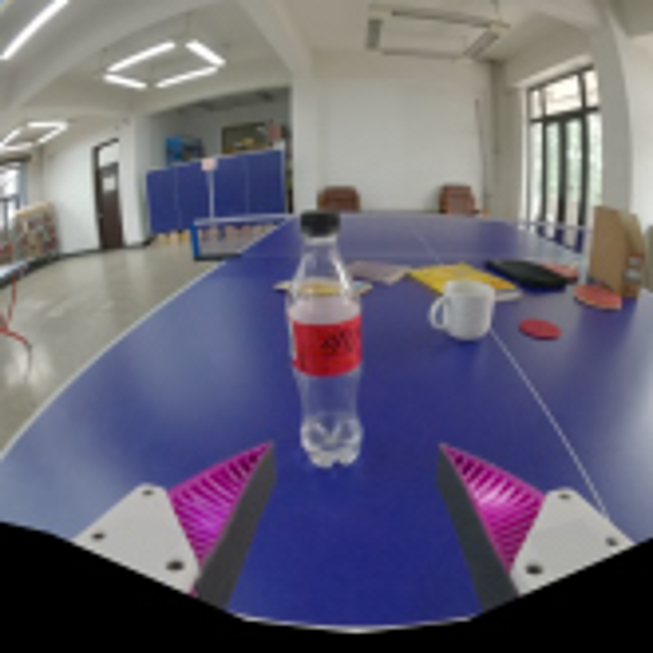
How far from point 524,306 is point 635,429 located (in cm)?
45.7

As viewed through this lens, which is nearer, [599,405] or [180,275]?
[599,405]

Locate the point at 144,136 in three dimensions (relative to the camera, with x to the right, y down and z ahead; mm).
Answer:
(-4269, -4248, 6165)

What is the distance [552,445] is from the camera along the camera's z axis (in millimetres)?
317

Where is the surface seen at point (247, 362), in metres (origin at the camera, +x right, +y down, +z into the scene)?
(-0.129, 0.057, 0.550)

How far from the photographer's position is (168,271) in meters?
4.870

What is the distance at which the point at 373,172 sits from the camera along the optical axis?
238.73 inches

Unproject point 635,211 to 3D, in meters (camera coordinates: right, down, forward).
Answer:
(2.855, -1.074, 2.091)

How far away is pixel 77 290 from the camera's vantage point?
4365mm

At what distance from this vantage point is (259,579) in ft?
0.707

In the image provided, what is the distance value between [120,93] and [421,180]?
21.733 feet

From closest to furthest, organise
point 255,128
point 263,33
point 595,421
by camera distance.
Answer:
1. point 595,421
2. point 263,33
3. point 255,128

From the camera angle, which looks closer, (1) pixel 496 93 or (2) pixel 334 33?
(2) pixel 334 33

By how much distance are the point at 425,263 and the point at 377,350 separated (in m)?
0.610

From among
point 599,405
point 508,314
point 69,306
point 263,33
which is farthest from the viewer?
point 69,306

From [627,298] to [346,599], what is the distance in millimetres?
1068

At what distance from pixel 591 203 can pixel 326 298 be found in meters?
4.951

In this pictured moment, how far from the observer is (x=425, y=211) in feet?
20.652

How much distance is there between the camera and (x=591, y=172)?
3217 millimetres

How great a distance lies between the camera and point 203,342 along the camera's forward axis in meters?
0.628

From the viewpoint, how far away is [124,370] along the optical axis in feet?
1.753

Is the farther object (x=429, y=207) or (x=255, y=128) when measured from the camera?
(x=255, y=128)

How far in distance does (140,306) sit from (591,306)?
13.088 feet
